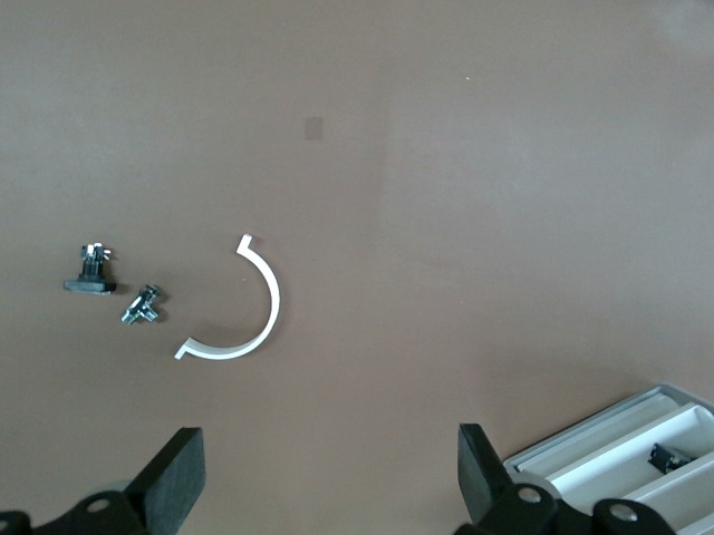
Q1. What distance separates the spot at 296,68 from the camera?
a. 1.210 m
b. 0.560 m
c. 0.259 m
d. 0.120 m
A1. b

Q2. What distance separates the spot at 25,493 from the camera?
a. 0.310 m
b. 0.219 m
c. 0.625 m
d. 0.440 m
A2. c

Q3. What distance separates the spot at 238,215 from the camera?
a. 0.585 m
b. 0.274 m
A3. a

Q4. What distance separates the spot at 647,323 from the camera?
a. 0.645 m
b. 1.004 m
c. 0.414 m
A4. a

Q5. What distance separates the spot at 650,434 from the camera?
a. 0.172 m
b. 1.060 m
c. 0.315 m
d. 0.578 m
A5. d

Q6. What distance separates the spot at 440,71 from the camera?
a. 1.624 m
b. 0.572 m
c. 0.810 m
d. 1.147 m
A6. b

